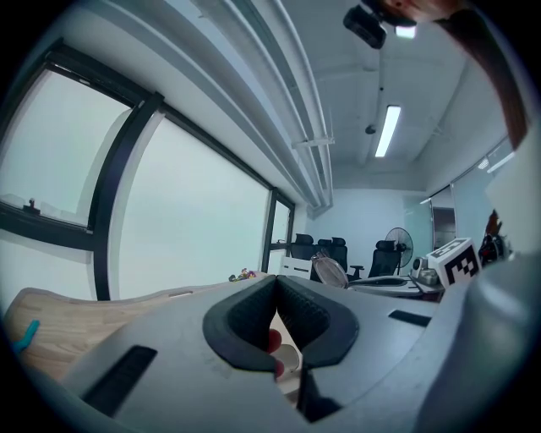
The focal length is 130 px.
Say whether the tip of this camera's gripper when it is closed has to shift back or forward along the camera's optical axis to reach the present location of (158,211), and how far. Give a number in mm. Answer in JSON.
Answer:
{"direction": "forward", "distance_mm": 554}

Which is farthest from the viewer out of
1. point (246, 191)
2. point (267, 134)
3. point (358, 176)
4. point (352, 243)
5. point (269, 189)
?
point (358, 176)

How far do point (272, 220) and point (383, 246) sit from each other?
1.790 metres

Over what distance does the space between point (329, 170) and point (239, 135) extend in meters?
1.252

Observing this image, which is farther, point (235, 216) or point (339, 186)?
point (339, 186)

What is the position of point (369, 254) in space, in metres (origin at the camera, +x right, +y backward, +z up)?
(2.318, -2.524, -0.936)

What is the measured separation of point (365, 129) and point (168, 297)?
306.4cm

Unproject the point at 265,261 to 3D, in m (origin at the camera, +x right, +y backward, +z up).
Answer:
(-0.087, -1.709, -0.655)

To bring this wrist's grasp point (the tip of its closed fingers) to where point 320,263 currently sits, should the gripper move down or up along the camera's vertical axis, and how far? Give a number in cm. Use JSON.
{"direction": "down", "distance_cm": 2.2}

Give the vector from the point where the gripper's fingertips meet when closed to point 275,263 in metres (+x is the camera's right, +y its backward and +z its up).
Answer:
(0.058, -1.974, -0.775)

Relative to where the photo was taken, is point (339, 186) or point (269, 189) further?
point (339, 186)

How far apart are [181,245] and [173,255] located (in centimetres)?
9.2

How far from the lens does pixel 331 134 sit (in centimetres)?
102.7

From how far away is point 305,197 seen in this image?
8.198ft

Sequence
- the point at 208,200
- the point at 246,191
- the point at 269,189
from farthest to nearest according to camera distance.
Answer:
1. the point at 269,189
2. the point at 246,191
3. the point at 208,200

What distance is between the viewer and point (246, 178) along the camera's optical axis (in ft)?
4.684

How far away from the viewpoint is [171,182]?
72.4 centimetres

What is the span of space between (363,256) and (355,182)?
1961 mm

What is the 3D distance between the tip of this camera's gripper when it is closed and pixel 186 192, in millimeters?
992

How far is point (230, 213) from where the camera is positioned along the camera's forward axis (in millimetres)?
1239

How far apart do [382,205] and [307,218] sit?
6.711 ft

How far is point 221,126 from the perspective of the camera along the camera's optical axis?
0.788 metres

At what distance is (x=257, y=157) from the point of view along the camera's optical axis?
3.854ft

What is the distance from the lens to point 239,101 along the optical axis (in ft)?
2.498

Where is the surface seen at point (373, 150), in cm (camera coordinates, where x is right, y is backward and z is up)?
(250.3, -247.3, 158.5)

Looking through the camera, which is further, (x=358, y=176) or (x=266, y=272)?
(x=358, y=176)

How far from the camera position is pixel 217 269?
3.631 ft
